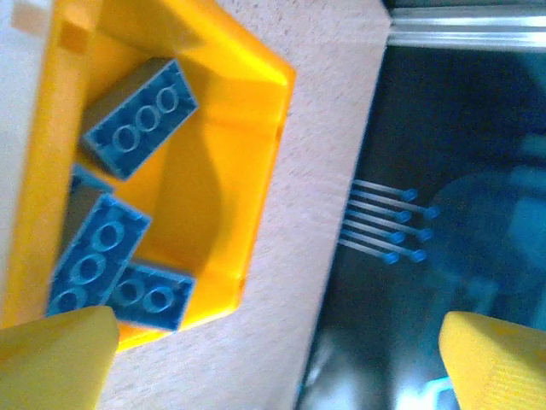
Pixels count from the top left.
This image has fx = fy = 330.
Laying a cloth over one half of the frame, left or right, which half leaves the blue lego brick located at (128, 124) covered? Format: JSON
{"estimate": "left"}
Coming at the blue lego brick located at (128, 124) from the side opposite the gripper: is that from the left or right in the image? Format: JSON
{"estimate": "left"}
